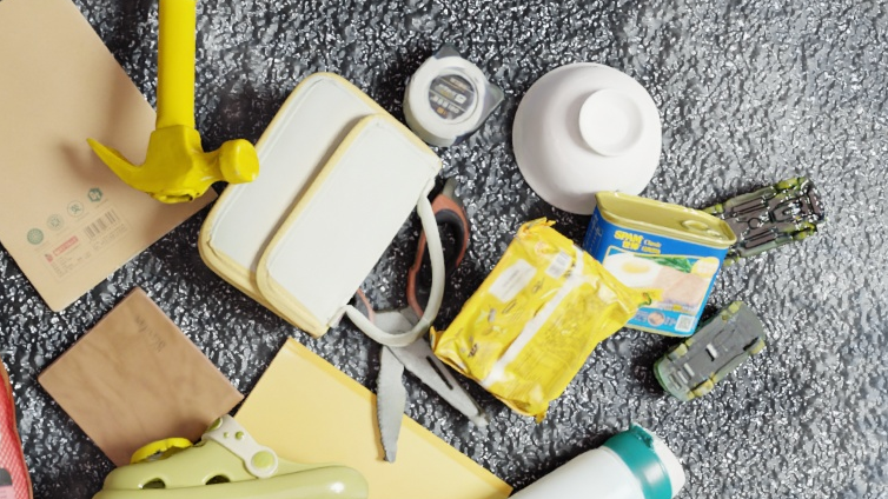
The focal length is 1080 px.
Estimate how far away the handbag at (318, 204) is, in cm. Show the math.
Edge pixels: (382, 107), (249, 297)
Actual size ≈ 16.6 cm
Apparent size = √((382 - 249)² + (297 - 107)²) = 232 px
Depth = focal length × actual size / apparent size = 1080 × 16.6 / 232 = 77.3 cm
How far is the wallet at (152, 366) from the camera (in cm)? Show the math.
Edge pixels: (95, 324), (199, 437)
Actual size ≈ 11.2 cm
Apparent size = √((199 - 95)² + (437 - 324)²) = 154 px
Depth = focal length × actual size / apparent size = 1080 × 11.2 / 154 = 78.5 cm
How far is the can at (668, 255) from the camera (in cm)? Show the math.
Edge pixels: (583, 244), (718, 277)
Actual size ≈ 10.2 cm
Apparent size = √((718 - 583)² + (277 - 244)²) = 139 px
Depth = focal length × actual size / apparent size = 1080 × 10.2 / 139 = 79.3 cm
